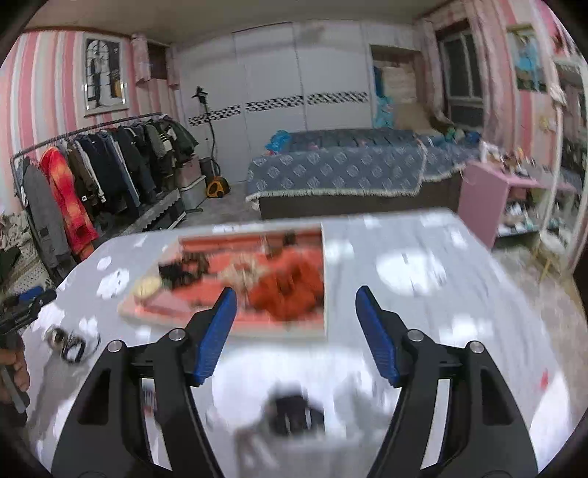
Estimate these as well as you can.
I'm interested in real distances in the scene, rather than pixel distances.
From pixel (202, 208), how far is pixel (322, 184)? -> Around 6.4 feet.
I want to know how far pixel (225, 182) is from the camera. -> Around 10.6 feet.
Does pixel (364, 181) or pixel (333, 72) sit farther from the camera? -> Pixel (333, 72).
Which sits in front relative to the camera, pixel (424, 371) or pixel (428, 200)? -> Pixel (424, 371).
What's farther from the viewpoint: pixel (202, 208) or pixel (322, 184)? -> Pixel (202, 208).
